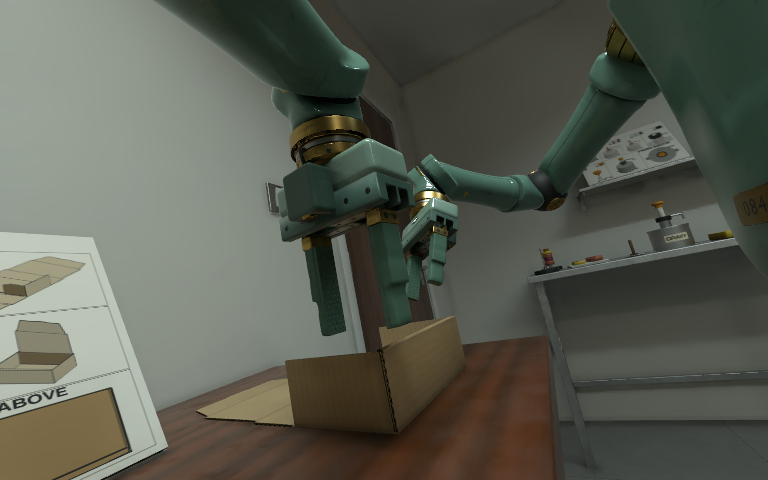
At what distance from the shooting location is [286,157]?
3.204 feet

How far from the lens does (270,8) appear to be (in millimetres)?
161

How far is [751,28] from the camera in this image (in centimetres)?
18.3

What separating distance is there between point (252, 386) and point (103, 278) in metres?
0.292

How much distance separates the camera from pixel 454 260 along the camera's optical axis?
2.149m

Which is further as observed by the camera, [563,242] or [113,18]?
[563,242]

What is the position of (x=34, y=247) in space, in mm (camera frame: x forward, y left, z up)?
(359, 411, -9)

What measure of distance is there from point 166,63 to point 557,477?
94.9cm

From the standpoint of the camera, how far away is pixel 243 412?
0.382 metres

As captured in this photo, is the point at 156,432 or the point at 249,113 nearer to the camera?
the point at 156,432

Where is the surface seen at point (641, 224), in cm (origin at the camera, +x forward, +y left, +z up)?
(168.8, -142.4, 8.6)

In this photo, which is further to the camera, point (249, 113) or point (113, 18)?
point (249, 113)

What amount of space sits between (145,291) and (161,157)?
277mm

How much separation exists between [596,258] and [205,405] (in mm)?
1564

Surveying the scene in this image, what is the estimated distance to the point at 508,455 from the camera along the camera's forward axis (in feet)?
0.606

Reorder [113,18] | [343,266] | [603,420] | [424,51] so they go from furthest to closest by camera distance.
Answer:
[424,51]
[603,420]
[343,266]
[113,18]

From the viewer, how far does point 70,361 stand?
304mm

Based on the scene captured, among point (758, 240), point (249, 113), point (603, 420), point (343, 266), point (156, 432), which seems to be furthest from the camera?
point (603, 420)

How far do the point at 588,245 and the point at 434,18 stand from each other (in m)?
1.660

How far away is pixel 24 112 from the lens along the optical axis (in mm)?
462

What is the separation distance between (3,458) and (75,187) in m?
0.415

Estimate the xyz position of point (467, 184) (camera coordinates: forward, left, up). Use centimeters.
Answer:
(55.5, -15.2, 10.1)

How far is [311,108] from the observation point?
0.778 feet
